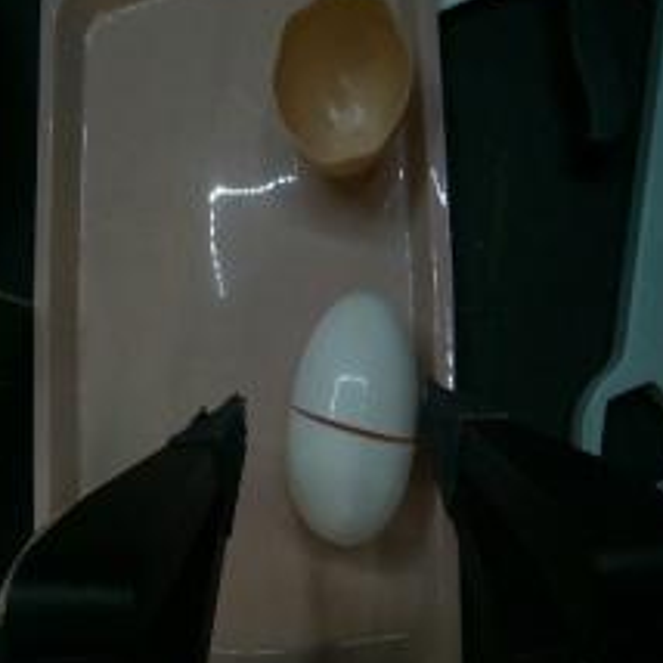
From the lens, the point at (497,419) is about 116 millimeters away.
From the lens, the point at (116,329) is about 174 millimeters away.
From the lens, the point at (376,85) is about 150 millimeters away.
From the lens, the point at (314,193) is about 168 millimeters away.
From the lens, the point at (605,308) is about 154 millimeters away.
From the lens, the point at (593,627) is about 73 millimeters away.
